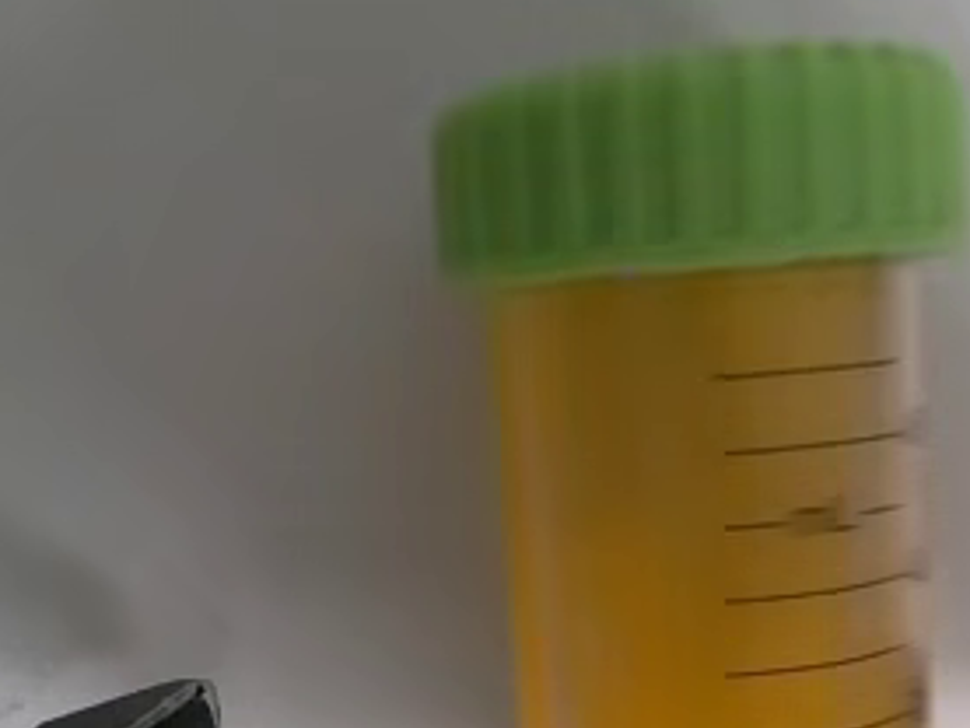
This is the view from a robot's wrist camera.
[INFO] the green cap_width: 1.2 cm
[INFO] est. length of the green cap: 3.3 cm
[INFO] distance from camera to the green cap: 7.9 cm
